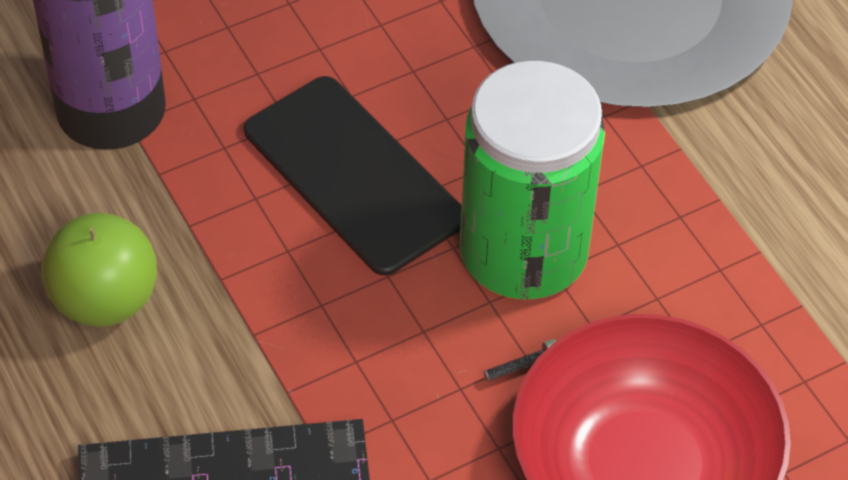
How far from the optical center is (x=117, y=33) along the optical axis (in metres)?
1.353

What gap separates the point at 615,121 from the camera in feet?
4.802

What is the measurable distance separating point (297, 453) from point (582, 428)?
0.177 meters

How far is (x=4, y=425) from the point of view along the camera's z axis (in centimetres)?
131.6

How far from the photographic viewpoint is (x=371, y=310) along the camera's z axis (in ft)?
4.493

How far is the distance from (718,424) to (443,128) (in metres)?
0.293

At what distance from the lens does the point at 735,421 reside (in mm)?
1308

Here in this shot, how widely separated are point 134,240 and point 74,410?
4.43 inches

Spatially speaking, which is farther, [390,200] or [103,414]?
[390,200]

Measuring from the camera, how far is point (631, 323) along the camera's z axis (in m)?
1.321

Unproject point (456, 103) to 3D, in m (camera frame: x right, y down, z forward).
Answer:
(0.023, -0.095, 1.471)

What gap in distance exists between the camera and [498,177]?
4.181 ft

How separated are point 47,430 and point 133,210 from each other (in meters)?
0.175

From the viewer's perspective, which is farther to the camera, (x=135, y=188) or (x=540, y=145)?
(x=135, y=188)

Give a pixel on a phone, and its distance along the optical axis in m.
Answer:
(355, 175), 1.423 m

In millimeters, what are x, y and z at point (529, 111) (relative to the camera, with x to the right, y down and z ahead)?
(64, -77, 1276)

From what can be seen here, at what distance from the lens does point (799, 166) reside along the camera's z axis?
56.85 inches
